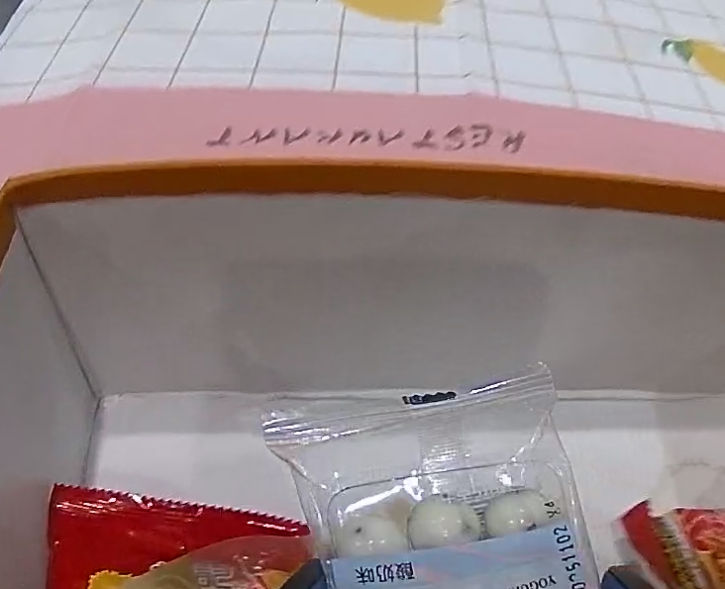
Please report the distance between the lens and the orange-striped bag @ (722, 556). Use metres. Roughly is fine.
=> Depth: 0.19 metres.
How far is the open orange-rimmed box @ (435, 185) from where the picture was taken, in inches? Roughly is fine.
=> Roughly 8 inches.
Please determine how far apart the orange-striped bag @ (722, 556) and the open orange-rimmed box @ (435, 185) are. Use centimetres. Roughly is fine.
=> Close to 14 centimetres.
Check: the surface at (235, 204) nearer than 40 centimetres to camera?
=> Yes.
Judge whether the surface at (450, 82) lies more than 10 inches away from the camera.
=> Yes.
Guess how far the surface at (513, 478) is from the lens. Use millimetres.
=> Depth: 153 millimetres.
